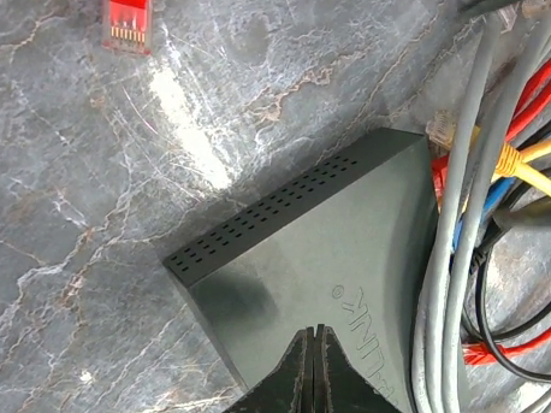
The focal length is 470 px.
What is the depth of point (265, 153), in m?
0.164
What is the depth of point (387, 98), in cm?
18.6
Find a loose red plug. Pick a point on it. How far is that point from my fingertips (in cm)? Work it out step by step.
Where the fingertips would meet: at (314, 336), depth ≈ 14.9 cm
Loose red plug: at (126, 16), depth ≈ 11.5 cm
Ahead = object depth − fingertip depth = 11.5 − 14.9 = -3.4 cm
Right of the fingertips ≈ -4.6 cm
Down from the fingertips ≈ -8.3 cm
Straight-line distance = √(ahead² + right² + down²) = √((-3.4)² + (-4.6)² + (-8.3)²) = 10.1 cm
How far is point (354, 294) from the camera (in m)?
0.178
